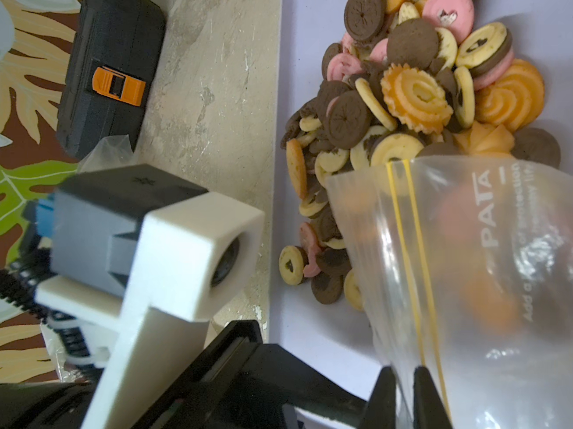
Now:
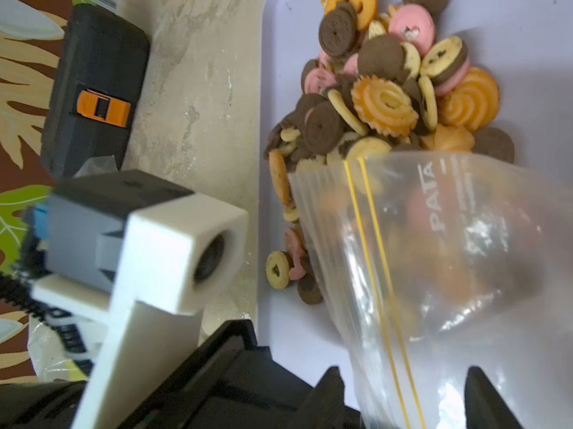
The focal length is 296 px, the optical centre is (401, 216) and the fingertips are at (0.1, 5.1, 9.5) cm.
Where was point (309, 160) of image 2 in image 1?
[330, 154]
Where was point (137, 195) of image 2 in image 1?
[150, 194]
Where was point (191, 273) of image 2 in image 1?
[209, 279]
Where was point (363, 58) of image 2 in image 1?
[393, 43]
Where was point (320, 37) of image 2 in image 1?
[345, 19]
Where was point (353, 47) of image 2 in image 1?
[381, 31]
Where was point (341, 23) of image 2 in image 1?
[369, 4]
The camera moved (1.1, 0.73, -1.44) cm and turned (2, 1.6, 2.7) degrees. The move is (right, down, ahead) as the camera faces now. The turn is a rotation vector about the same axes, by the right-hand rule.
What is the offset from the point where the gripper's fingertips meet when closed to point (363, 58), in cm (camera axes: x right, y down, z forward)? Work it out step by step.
In image 1: (393, 43)
Lens distortion: small, but non-square pixels can throw off triangulation
Depth by eye ~ 19.0 cm
Right of the camera ~ -2.5 cm
Down from the camera ~ -9.5 cm
From the fingertips = (right, down, depth) - fingertips = (-2.5, -9.5, 19.0) - (0.1, 5.1, 9.5) = (-2.6, -14.6, 9.5) cm
Between the fingers? no
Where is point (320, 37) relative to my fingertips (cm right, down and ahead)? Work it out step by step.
In image 1: (345, 19)
Lens distortion: small
Without the rotation = (345, 19) rotated by (-2, -1.6, -2.7) degrees = (329, 35)
Shift in x = 329 - 320 = 9 px, too small to triangulate
Depth by eye ~ 21.9 cm
Right of the camera ~ -6.0 cm
Down from the camera ~ -12.4 cm
From the fingertips = (right, down, depth) - fingertips = (-6.0, -12.4, 21.9) - (0.1, 5.1, 9.5) = (-6.1, -17.5, 12.4) cm
Between the fingers? no
